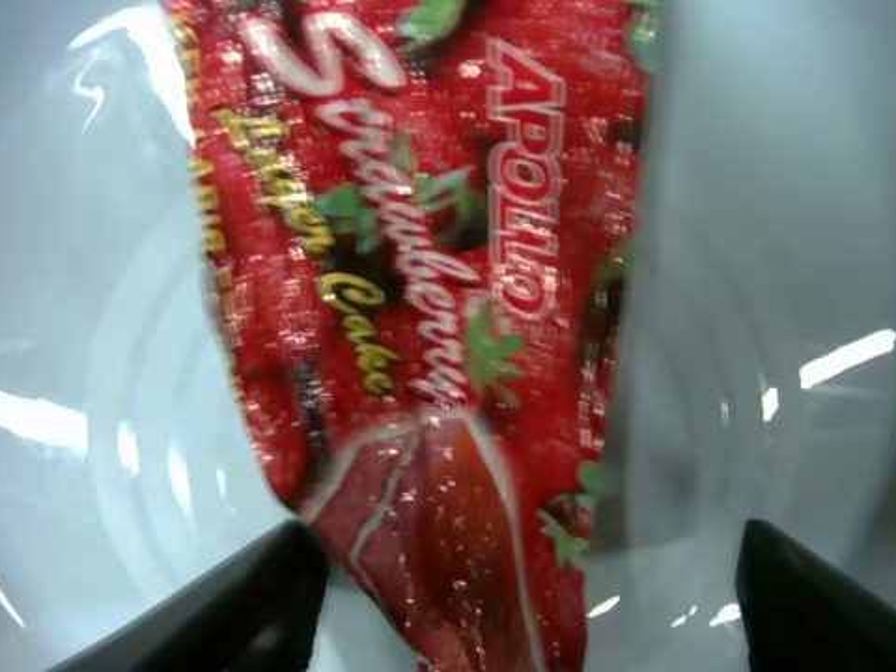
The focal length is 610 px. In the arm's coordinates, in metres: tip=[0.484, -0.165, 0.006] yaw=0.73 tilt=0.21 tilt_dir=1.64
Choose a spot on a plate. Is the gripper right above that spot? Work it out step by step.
Plate: pixel (867, 280)
Going straight down, the gripper lands at: (524, 552)
Offset right in the image ~ 0.054 m
Offset up in the image ~ 0.041 m
Image right, in the arm's axes = (cos(yaw), sin(yaw)) = (cos(0.73), sin(0.73)) = (0.745, 0.667)
Image up, in the arm's axes = (-sin(yaw), cos(yaw)) = (-0.667, 0.745)
Move = offset right * image right + offset up * image up = 0.054 * (0.745, 0.667) + 0.041 * (-0.667, 0.745) = (0.013, 0.067) m
Goal = tip + move = (0.484, -0.165) + (0.013, 0.067) = (0.497, -0.098) m
Length of the move = sqrt(0.013**2 + 0.067**2) = 0.068 m
Lined up (within 0.02 m)? 0.068 >= 0.02, so no
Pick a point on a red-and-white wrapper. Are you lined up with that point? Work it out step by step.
Red-and-white wrapper: pixel (430, 336)
Going straight down, the gripper lands at: (524, 552)
Offset right in the image ~ -0.013 m
Offset up in the image ~ 0.038 m
Image right, in the arm's axes = (cos(yaw), sin(yaw)) = (cos(0.73), sin(0.73)) = (0.745, 0.667)
Image up, in the arm's axes = (-sin(yaw), cos(yaw)) = (-0.667, 0.745)
Move = offset right * image right + offset up * image up = -0.013 * (0.745, 0.667) + 0.038 * (-0.667, 0.745) = (-0.035, 0.020) m
Goal = tip + move = (0.484, -0.165) + (-0.035, 0.020) = (0.449, -0.145) m
Length of the move = sqrt((-0.035)**2 + 0.020**2) = 0.040 m
Lined up (within 0.02 m)? 0.040 >= 0.02, so no
